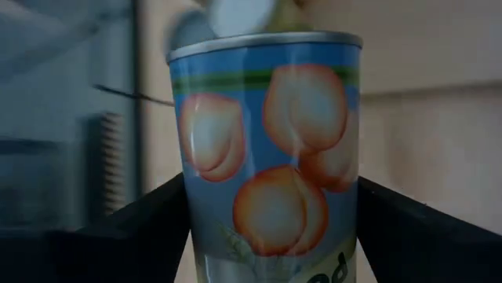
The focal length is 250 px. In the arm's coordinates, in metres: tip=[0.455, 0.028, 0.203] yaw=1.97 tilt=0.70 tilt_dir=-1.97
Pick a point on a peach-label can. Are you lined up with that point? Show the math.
Peach-label can: pixel (271, 157)
Going straight down, the gripper lands at: (276, 188)
Offset right in the picture ≈ 0.017 m
Offset up in the picture ≈ 0.010 m
Picture right, in the arm's axes = (cos(yaw), sin(yaw)) = (cos(1.97), sin(1.97)) = (-0.389, 0.921)
Picture up, in the arm's axes = (-sin(yaw), cos(yaw)) = (-0.921, -0.389)
Move = offset right * picture right + offset up * picture up = 0.017 * (-0.389, 0.921) + 0.010 * (-0.921, -0.389) = (-0.016, 0.012) m
Goal = tip + move = (0.455, 0.028) + (-0.016, 0.012) = (0.439, 0.040) m
Length of the move = sqrt((-0.016)^2 + 0.012^2) = 0.02000 m
Lined up (within 0.02 m)? 0.02000 >= 0.02, so no
